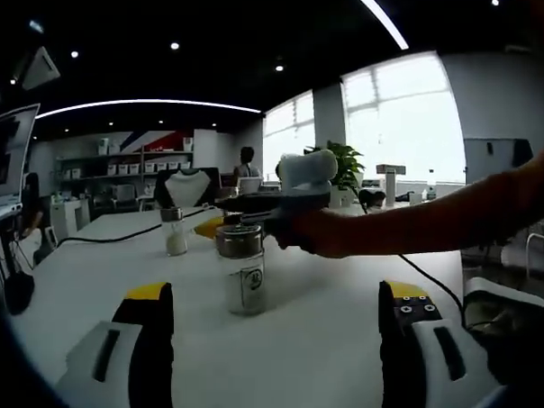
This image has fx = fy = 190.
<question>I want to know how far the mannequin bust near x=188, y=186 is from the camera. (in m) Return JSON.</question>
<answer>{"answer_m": 1.15}</answer>
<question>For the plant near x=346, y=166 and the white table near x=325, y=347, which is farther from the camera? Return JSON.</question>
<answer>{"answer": "plant"}</answer>
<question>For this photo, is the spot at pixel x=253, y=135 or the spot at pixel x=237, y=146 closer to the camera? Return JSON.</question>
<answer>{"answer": "spot at pixel x=253, y=135"}</answer>
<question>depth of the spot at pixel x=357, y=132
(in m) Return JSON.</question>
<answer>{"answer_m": 2.45}</answer>
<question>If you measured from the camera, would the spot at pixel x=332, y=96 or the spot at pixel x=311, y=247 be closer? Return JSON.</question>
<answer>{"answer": "spot at pixel x=311, y=247"}</answer>
